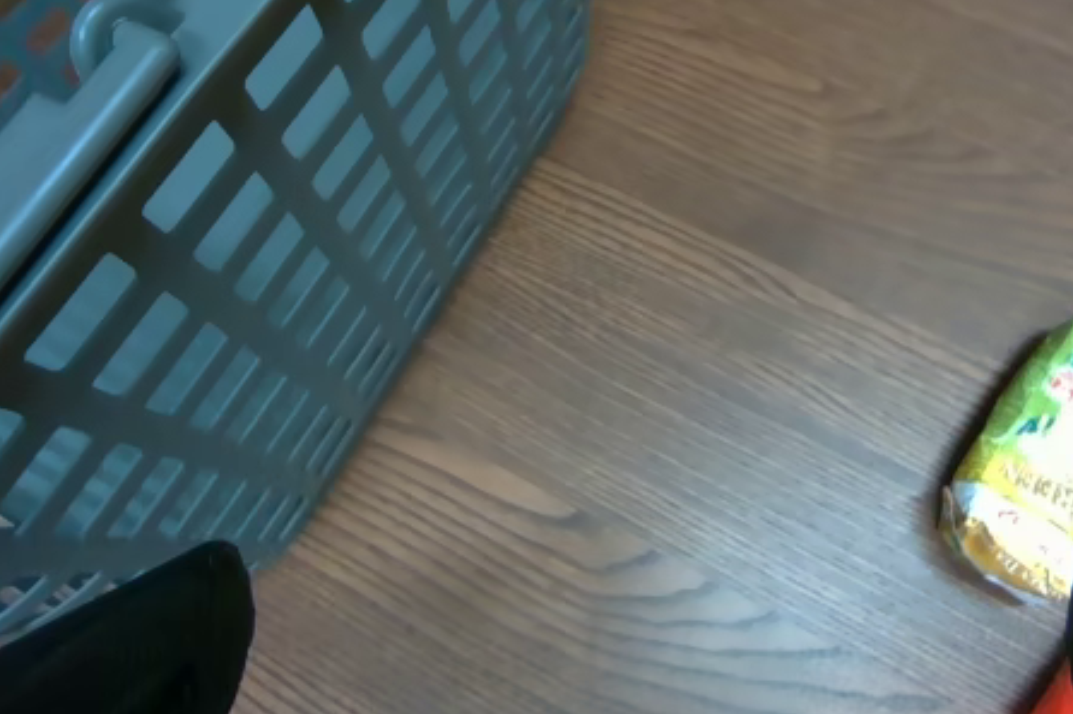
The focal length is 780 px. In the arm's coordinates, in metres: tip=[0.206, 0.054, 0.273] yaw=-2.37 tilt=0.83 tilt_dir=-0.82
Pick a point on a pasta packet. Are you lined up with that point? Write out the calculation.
Pasta packet: at (1057, 474)
Where the gripper would land if lowered vertically: (624, 610)
Offset right in the picture ≈ 0.192 m
Offset up in the picture ≈ 0.058 m
Picture right, in the arm's axes = (cos(yaw), sin(yaw)) = (cos(-2.37), sin(-2.37)) = (-0.717, -0.697)
Picture up, in the arm's axes = (-sin(yaw), cos(yaw)) = (0.697, -0.717)
Move = offset right × picture right + offset up × picture up = 0.192 × (-0.717, -0.697) + 0.058 × (0.697, -0.717) = (-0.097, -0.175) m
Target = tip + move = (0.206, 0.054) + (-0.097, -0.175) = (0.109, -0.121) m
Length of the move = √((-0.097)² + (-0.175)²) = 0.200 m
Lined up (within 0.02 m)? 0.200 ≥ 0.02, so no
